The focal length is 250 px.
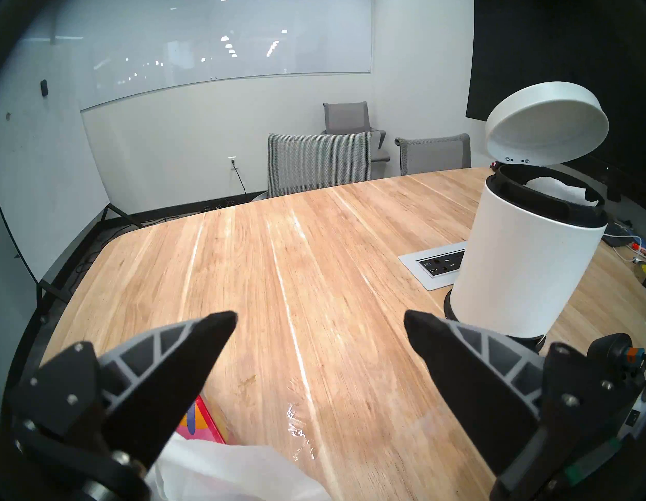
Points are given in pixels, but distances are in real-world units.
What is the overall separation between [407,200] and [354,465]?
2.492 ft

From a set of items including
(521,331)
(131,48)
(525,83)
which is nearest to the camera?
(521,331)

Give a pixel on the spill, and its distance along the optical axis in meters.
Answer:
[297,426], 0.293 meters

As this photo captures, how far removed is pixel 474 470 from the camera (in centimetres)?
23.0

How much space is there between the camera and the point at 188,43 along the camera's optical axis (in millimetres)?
1785

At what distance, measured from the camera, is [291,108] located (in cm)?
232.2

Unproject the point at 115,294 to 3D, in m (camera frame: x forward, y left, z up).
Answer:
(0.500, 0.465, -0.100)

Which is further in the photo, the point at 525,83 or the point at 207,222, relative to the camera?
the point at 525,83

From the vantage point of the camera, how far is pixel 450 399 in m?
0.078

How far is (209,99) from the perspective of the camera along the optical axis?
2085mm

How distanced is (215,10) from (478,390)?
280.4 cm

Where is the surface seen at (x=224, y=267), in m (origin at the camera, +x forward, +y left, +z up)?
(0.570, 0.226, -0.039)

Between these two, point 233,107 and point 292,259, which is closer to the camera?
point 292,259

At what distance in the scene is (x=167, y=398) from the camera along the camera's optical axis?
0.216 ft

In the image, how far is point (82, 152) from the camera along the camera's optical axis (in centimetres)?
169.0

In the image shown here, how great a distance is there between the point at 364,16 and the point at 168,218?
2797 millimetres

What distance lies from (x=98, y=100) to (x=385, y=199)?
8.792 feet

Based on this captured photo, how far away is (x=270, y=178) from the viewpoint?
112.0 cm
